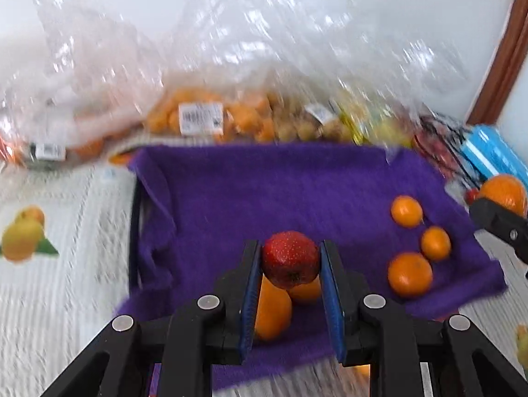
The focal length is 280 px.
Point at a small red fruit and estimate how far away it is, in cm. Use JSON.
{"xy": [290, 258], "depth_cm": 10.9}
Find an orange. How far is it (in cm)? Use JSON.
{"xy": [408, 273], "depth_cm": 21.7}
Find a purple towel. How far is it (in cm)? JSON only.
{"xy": [213, 197], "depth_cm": 27.1}
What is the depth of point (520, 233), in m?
0.12
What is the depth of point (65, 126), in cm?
20.8
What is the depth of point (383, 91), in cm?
26.6
